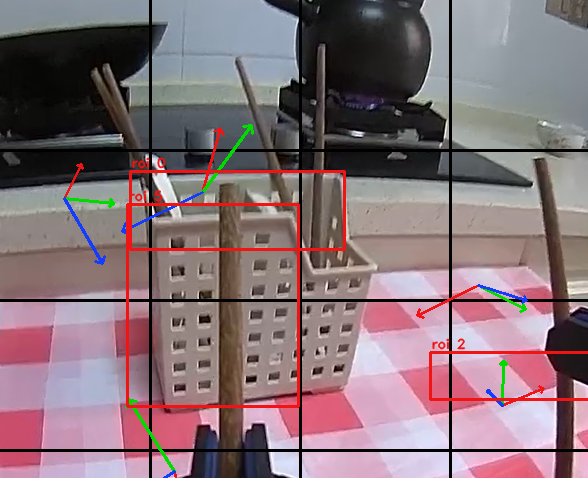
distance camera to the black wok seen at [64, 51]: 0.557 meters
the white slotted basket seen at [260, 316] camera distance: 0.341 meters
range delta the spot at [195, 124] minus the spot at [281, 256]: 0.451 meters
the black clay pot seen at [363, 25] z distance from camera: 0.700 meters
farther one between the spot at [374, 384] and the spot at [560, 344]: The spot at [374, 384]
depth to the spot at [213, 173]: 0.550 meters
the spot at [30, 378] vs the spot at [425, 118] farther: The spot at [425, 118]
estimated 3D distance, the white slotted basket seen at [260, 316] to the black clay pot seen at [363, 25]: 0.518 meters
